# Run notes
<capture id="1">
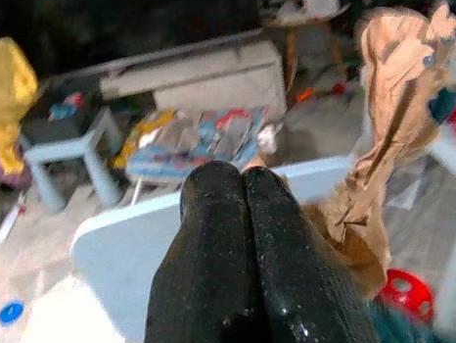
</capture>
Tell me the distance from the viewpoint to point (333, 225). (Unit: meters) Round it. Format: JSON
{"estimate_m": 0.11}
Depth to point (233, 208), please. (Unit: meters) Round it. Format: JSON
{"estimate_m": 0.07}
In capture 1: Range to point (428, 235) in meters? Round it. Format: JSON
{"estimate_m": 1.09}
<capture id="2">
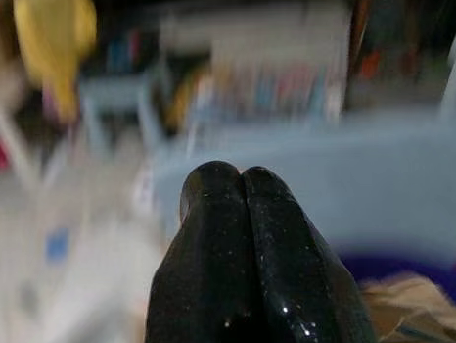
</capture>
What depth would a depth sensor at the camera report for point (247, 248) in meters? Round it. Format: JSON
{"estimate_m": 0.07}
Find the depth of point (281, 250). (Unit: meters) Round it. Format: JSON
{"estimate_m": 0.06}
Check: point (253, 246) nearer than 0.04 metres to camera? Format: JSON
{"estimate": false}
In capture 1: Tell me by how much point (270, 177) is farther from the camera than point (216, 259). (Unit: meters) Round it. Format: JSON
{"estimate_m": 0.03}
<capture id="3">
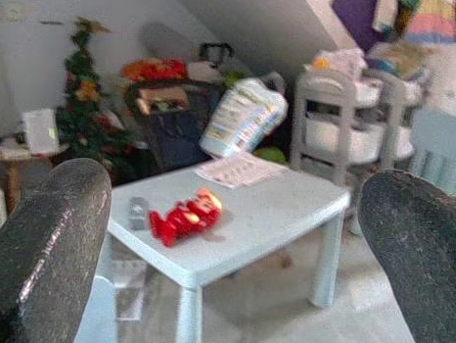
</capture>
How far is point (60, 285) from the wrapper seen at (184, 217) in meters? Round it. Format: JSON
{"estimate_m": 0.89}
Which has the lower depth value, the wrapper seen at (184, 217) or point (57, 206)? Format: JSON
{"estimate": "point (57, 206)"}
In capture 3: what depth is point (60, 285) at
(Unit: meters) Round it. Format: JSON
{"estimate_m": 0.07}
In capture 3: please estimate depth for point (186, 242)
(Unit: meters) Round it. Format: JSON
{"estimate_m": 0.95}
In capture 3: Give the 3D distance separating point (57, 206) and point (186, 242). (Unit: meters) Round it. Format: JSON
{"estimate_m": 0.90}
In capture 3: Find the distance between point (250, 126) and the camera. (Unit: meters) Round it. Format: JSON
{"estimate_m": 1.60}
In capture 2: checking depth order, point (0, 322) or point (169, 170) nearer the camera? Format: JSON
{"estimate": "point (169, 170)"}
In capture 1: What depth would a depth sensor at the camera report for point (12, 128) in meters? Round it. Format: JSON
{"estimate_m": 1.26}
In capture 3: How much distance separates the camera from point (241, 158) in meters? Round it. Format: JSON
{"estimate_m": 1.51}
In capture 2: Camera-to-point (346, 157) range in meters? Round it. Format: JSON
{"estimate_m": 0.42}
